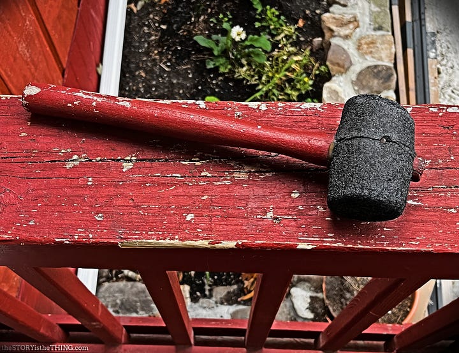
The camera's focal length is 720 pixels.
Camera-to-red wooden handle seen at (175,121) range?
approx. 62.3 centimetres
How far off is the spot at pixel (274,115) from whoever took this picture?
approx. 66.0 centimetres
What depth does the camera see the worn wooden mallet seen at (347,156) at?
approx. 58.7 centimetres
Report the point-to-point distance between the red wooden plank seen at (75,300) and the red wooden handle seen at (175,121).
approx. 30.2 centimetres
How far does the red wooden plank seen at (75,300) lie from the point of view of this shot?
approx. 81.9 centimetres
